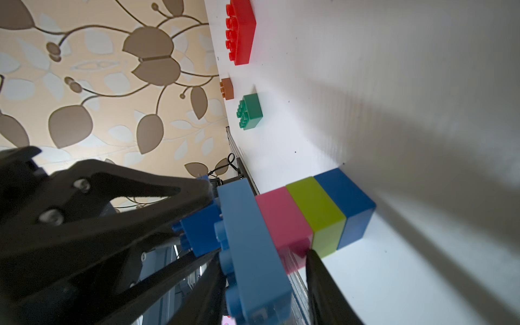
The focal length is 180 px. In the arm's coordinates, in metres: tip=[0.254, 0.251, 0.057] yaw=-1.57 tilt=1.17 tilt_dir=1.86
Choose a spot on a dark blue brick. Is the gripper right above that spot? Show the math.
Dark blue brick: at (199, 227)
Where the gripper would land: (350, 221)
Error right in the image ≈ -0.034 m
Error up in the image ≈ -0.002 m
Image right, in the arm's axes = (cos(yaw), sin(yaw)) = (cos(-1.57), sin(-1.57)) = (0.001, -1.000)
Image up, in the arm's axes = (-sin(yaw), cos(yaw)) = (1.000, 0.001)
Move = error right × image right + error up × image up = -0.034 × (0.001, -1.000) + (-0.002) × (1.000, 0.001) = (-0.002, 0.034) m
Goal = tip + move = (0.254, 0.251) + (-0.002, 0.034) = (0.252, 0.285) m
Distance to move = √((-0.002)² + 0.034²) = 0.034 m
Lined up (within 0.02 m)? 0.034 ≥ 0.02, so no
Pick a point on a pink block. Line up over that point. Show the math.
Pink block: at (298, 219)
Where the gripper would land: (350, 221)
Error right in the image ≈ -0.004 m
Error up in the image ≈ 0.020 m
Image right, in the arm's axes = (cos(yaw), sin(yaw)) = (cos(-1.57), sin(-1.57)) = (0.001, -1.000)
Image up, in the arm's axes = (-sin(yaw), cos(yaw)) = (1.000, 0.001)
Move = error right × image right + error up × image up = -0.004 × (0.001, -1.000) + 0.020 × (1.000, 0.001) = (0.020, 0.004) m
Goal = tip + move = (0.254, 0.251) + (0.020, 0.004) = (0.274, 0.255) m
Distance to move = √(0.020² + 0.004²) = 0.02040 m
Lined up to begin with (within 0.02 m)? 0.02040 ≥ 0.02, so no
